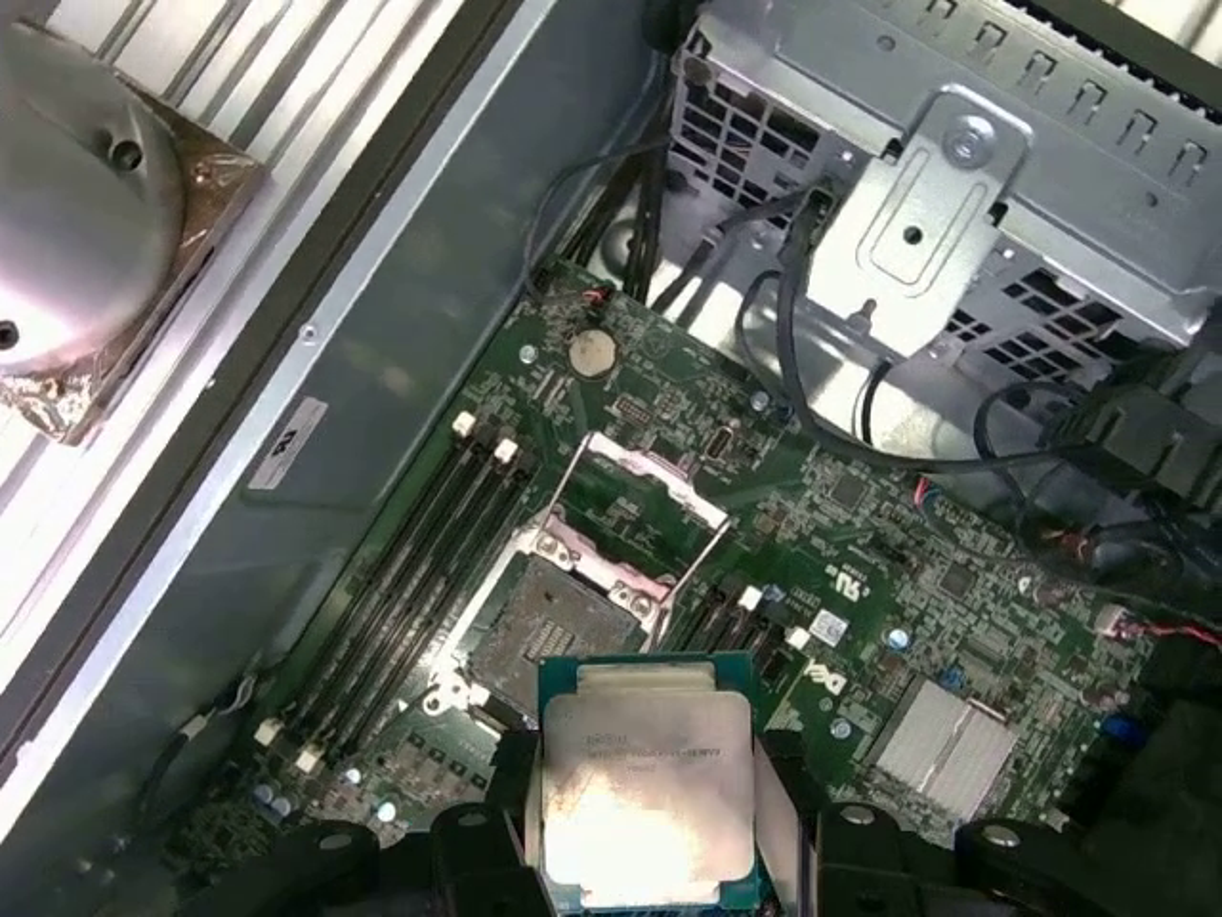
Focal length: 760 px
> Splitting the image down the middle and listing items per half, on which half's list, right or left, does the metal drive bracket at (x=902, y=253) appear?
right
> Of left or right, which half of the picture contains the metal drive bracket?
right
